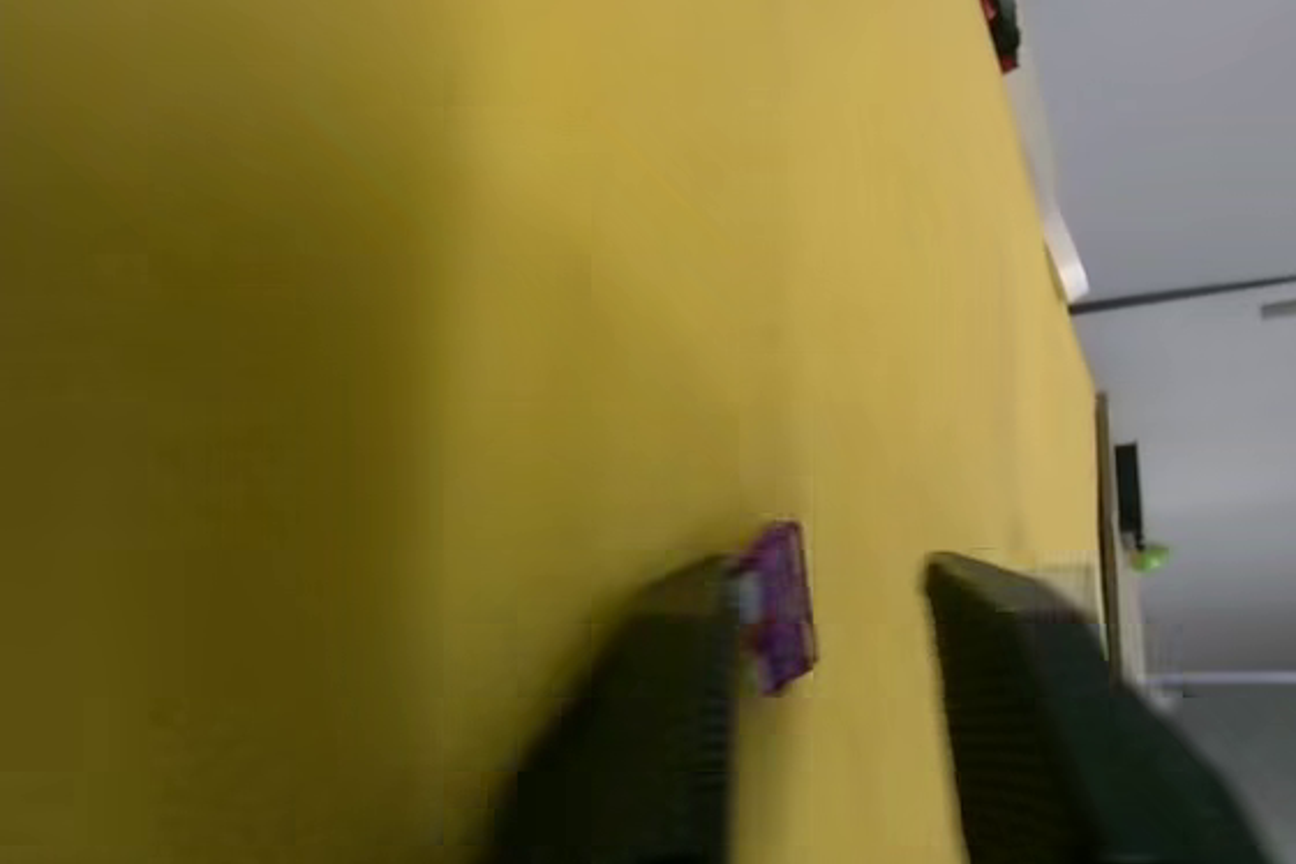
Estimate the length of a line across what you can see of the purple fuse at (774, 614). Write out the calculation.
Actual size ≈ 1.9 cm
Endpoints: (763, 531), (785, 685)
Apparent size = √((785 − 763)² + (685 − 531)²) = 156 px
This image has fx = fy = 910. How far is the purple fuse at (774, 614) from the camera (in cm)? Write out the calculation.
Depth = focal length × actual size ÷ apparent size = 910 × 1.9 ÷ 156 = 11.1 cm
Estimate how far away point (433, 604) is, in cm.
6.8
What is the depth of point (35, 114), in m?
0.050
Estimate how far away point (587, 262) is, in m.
0.091
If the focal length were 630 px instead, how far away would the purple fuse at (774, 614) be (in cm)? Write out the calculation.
Depth = focal length × actual size ÷ apparent size = 630 × 1.9 ÷ 156 = 7.7 cm
